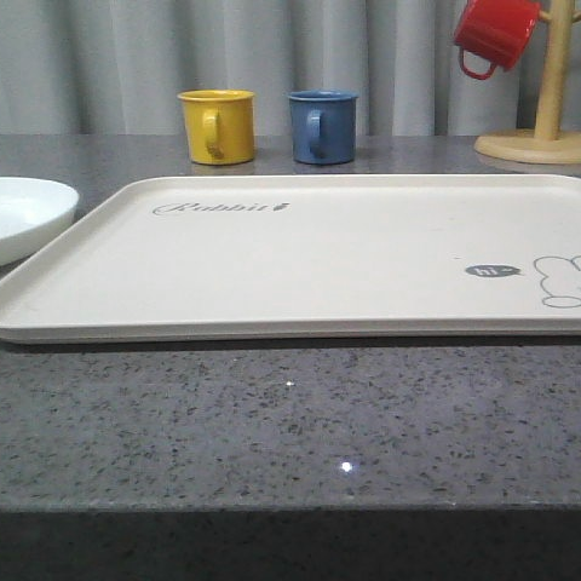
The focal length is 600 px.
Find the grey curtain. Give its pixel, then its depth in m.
(51, 68), 0.749 m
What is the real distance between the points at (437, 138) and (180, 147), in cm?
35.0
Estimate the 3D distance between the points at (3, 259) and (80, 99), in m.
0.55
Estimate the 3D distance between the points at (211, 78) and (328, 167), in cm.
31.6
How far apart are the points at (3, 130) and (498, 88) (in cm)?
64.0
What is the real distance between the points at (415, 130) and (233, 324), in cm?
56.6
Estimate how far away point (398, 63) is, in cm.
75.0
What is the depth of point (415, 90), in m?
0.75
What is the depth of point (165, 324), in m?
0.26
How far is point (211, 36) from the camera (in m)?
0.80
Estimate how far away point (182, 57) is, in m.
0.76
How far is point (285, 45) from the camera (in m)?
0.75
